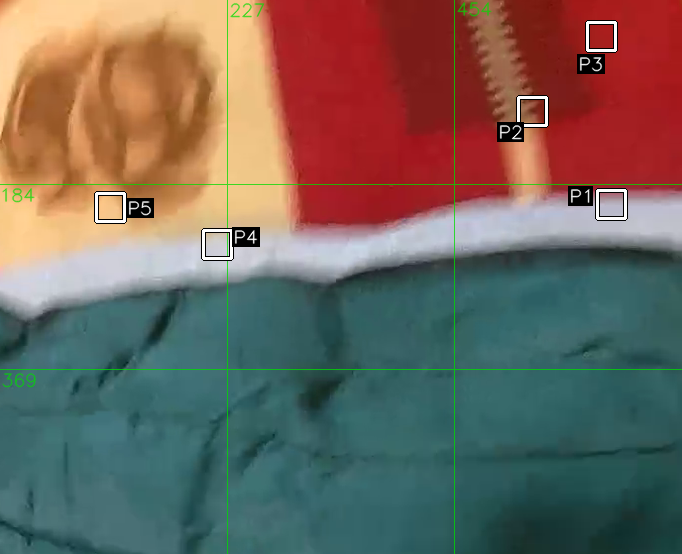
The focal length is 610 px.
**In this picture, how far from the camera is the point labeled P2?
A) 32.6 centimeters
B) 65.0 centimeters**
A

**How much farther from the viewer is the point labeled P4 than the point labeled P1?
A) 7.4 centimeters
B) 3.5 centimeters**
A

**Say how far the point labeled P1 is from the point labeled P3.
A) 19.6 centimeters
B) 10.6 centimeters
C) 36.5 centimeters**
B

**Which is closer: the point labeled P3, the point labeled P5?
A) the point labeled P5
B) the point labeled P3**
B

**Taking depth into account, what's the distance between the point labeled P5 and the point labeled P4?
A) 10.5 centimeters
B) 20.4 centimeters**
A

